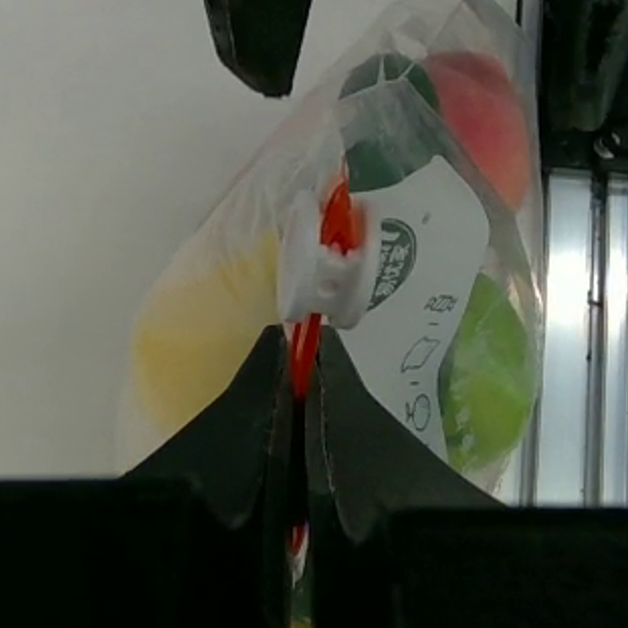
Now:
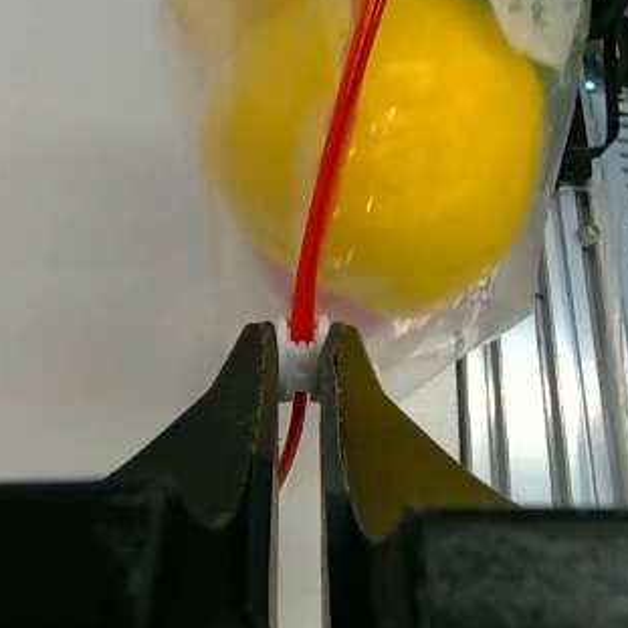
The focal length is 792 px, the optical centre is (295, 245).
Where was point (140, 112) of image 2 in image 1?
[181, 87]
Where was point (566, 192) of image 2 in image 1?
out of view
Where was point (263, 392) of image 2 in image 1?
on the gripper
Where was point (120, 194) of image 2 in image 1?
[157, 180]
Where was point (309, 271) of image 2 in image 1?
moved
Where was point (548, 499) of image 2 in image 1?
on the gripper
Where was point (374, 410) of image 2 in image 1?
on the gripper
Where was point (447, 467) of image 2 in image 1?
on the gripper
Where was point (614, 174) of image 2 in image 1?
out of view
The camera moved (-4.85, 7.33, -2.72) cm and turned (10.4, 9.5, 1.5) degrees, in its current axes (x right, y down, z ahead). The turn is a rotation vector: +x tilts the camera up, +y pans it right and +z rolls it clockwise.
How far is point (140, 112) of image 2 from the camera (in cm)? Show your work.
In image 1: (181, 87)
Lens distortion: small
Corrected for the turn = (181, 87) rotated by (-10.4, -9.5, -1.5) degrees = (43, 235)
Disparity in y = 235 − 112 = 123 px
Pixels from centre = 235 − 245 = -10 px
Depth = (focal length × move down − pixels from centre × move ahead) ÷ disparity = (792 × 7.33 − (-10) × (-2.72)) ÷ 123 = (5805.36 − 27.2) ÷ 123 = 5778.16 ÷ 123 = 47.0 cm
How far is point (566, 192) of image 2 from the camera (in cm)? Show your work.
In image 1: out of view, so can't triangulate
Depth by eye ≈ 46.8 cm
